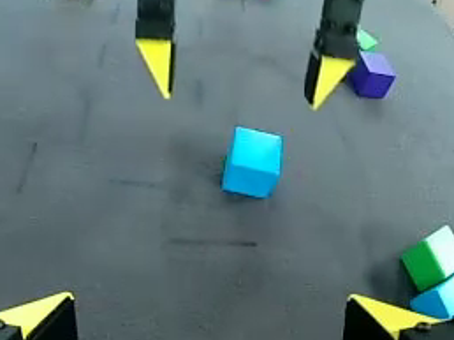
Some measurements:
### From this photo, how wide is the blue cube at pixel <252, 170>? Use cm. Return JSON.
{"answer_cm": 3.3}

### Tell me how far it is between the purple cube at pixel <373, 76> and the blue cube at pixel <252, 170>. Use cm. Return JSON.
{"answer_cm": 16.4}

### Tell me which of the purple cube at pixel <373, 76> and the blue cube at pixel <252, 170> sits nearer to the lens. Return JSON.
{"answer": "blue cube"}

